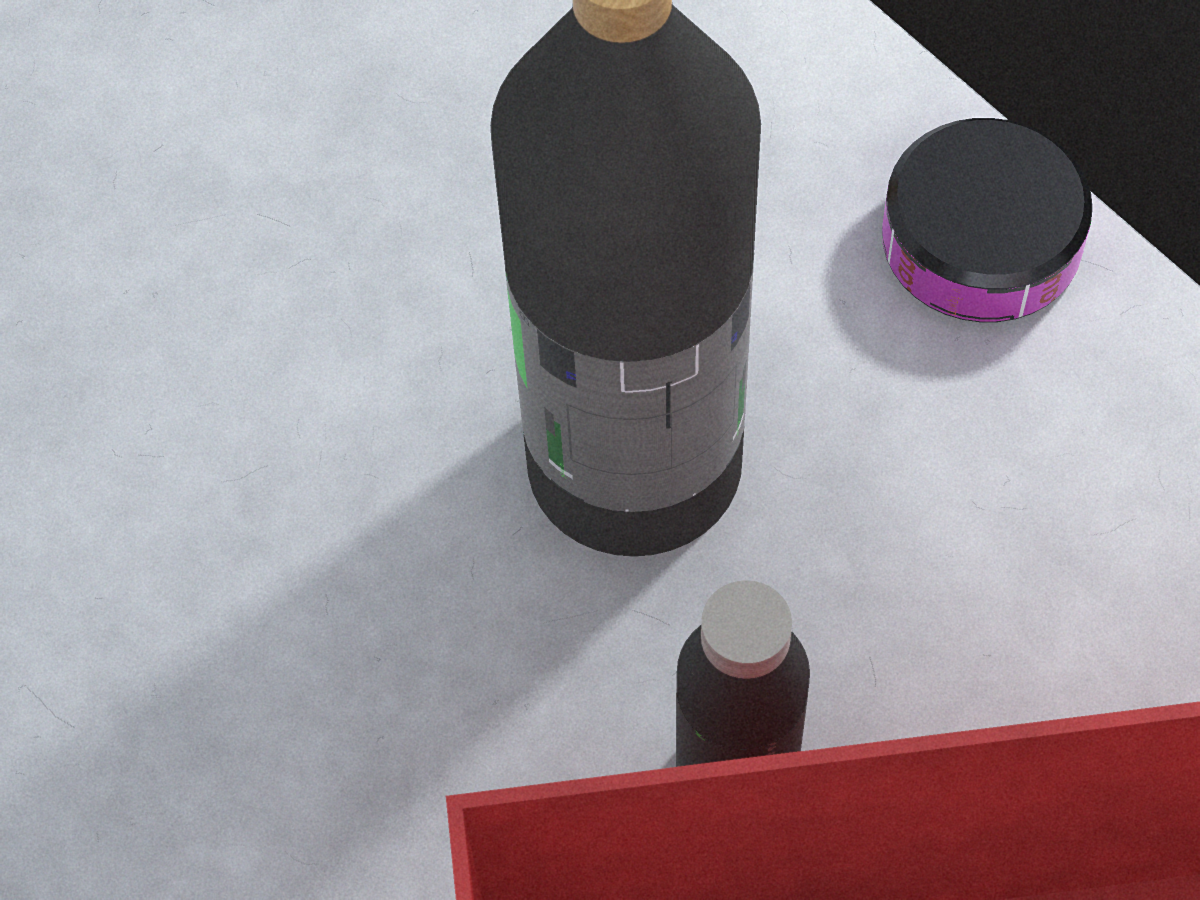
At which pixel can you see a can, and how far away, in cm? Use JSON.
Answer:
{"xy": [986, 219], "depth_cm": 101.1}

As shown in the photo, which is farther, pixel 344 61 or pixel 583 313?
pixel 344 61

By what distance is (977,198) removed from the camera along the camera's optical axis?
1016 millimetres

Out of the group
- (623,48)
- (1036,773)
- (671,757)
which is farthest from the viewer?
(671,757)

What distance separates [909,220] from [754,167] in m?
0.231

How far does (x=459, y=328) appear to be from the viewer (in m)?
1.034

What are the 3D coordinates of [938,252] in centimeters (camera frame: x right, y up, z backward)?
(13.8, 8.1, -100.4)

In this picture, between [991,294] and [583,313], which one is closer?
[583,313]

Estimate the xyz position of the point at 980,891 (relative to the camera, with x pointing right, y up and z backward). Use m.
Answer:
(0.139, -0.161, -0.896)

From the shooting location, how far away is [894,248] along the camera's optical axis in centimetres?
102.3

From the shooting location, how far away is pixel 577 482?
0.937 m

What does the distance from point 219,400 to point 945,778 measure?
14.91 inches

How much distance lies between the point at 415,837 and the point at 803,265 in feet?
0.975

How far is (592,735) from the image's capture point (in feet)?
3.105

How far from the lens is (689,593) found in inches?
38.33

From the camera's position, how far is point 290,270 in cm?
105.0

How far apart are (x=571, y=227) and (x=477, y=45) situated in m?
0.347

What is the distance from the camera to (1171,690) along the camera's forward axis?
94.9cm
